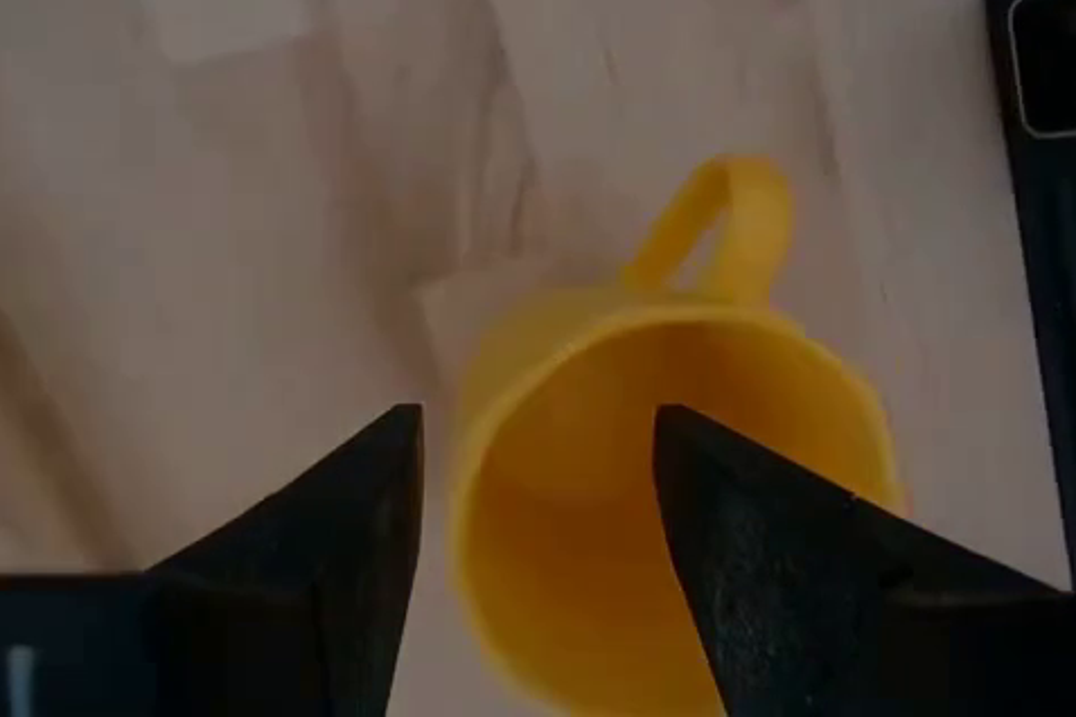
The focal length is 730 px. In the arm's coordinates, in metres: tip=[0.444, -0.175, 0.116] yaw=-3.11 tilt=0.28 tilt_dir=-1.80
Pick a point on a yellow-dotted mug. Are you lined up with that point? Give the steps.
Yellow-dotted mug: at (567, 438)
Spot straight below the gripper: (492, 351)
Offset right in the image: about 0.024 m
Offset up in the image: about -0.028 m
Image right, in the arm's axes = (cos(yaw), sin(yaw)) = (cos(-3.11), sin(-3.11)) = (-1.000, -0.032)
Image up, in the arm's axes = (-sin(yaw), cos(yaw)) = (0.032, -1.000)
Move = offset right * image right + offset up * image up = 0.024 * (-1.000, -0.032) + (-0.028) * (0.032, -1.000) = (-0.025, 0.027) m
Goal = tip + move = (0.444, -0.175) + (-0.025, 0.027) = (0.419, -0.148) m
Length of the move = sqrt((-0.025)^2 + 0.027^2) = 0.037 m
Lined up (within 0.02 m)? 0.037 >= 0.02, so no
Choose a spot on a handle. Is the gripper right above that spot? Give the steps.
Handle: at (747, 242)
Spot straight below the gripper: (492, 351)
Offset right in the image: about 0.045 m
Offset up in the image: about 0.032 m
Image right, in the arm's axes = (cos(yaw), sin(yaw)) = (cos(-3.11), sin(-3.11)) = (-1.000, -0.032)
Image up, in the arm's axes = (-sin(yaw), cos(yaw)) = (0.032, -1.000)
Move = offset right * image right + offset up * image up = 0.045 * (-1.000, -0.032) + 0.032 * (0.032, -1.000) = (-0.044, -0.033) m
Goal = tip + move = (0.444, -0.175) + (-0.044, -0.033) = (0.400, -0.208) m
Length of the move = sqrt((-0.044)^2 + (-0.033)^2) = 0.055 m
Lined up (within 0.02 m)? 0.055 >= 0.02, so no
